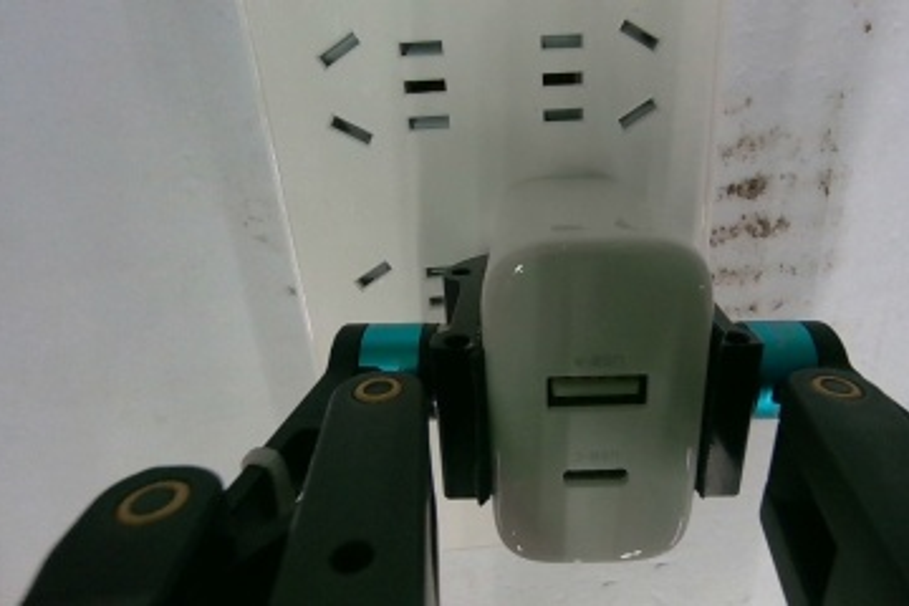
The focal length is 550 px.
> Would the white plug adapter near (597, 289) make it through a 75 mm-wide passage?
Yes.
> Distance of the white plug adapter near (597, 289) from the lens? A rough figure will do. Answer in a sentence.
The camera is 75 mm from the white plug adapter near (597, 289).
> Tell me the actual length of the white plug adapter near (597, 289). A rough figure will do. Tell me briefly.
Roughly 67 mm at its longest.
